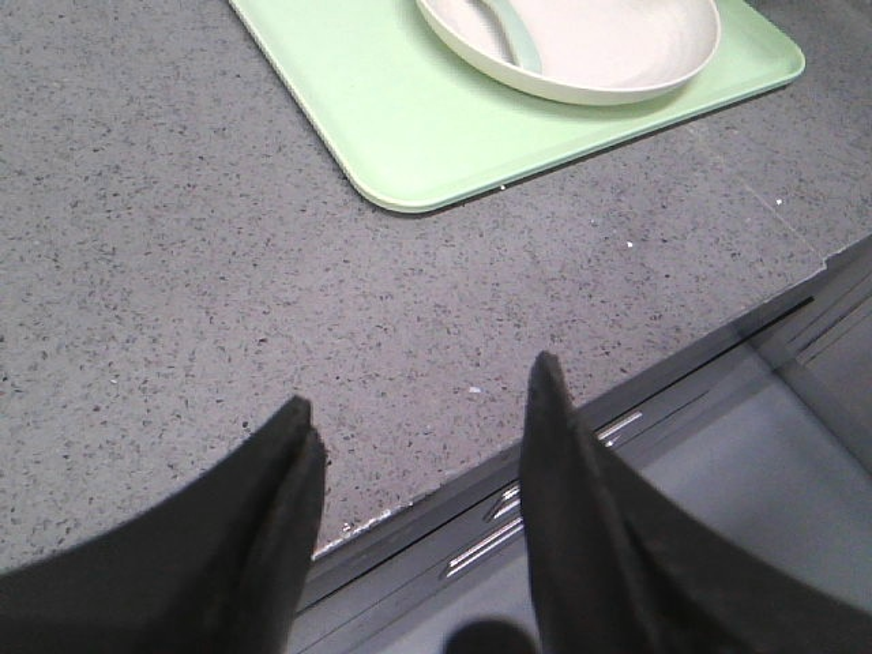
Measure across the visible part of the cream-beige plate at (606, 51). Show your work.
Physical span ≈ 17.5 cm
Edge pixels: (455, 52), (714, 52)
Apparent span = 714 - 455 = 259 px
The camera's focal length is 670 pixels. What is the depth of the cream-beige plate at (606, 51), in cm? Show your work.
Distance from the camera = focal length × physical span / apparent span = 670 × 17.5 / 259 = 45.3 cm
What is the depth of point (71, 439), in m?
0.272
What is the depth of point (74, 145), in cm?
35.6
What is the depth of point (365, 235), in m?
0.355
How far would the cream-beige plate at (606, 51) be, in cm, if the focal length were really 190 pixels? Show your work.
Distance from the camera = focal length × physical span / apparent span = 190 × 17.5 / 259 = 12.8 cm
